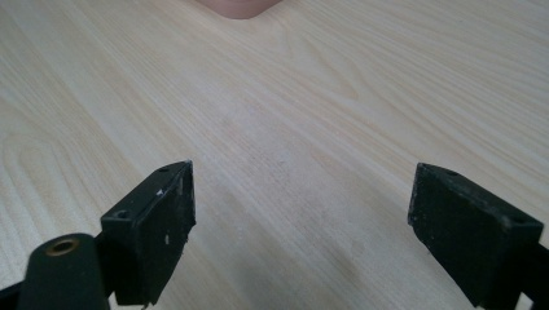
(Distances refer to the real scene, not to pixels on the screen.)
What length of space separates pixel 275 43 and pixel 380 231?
0.146 meters

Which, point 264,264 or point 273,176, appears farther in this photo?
point 273,176

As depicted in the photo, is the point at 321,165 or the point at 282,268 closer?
the point at 282,268

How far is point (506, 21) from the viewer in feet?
0.789

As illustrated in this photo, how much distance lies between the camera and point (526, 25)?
0.785ft

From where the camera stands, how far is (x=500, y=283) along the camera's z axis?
0.216ft

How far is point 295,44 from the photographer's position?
206 mm

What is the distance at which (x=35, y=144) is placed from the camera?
147 mm

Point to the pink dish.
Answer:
[240,7]

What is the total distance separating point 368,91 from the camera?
0.607 ft

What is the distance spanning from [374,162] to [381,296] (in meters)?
0.068

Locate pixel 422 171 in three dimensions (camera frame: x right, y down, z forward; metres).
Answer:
(0.047, 0.005, 0.089)

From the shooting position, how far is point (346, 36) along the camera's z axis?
8.45 inches

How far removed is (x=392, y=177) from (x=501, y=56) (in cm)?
15.5

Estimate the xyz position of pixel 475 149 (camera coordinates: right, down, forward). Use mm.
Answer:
(120, -3, 166)

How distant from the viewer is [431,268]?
0.128m

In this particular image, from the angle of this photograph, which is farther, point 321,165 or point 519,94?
point 519,94

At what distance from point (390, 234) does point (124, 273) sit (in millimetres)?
115
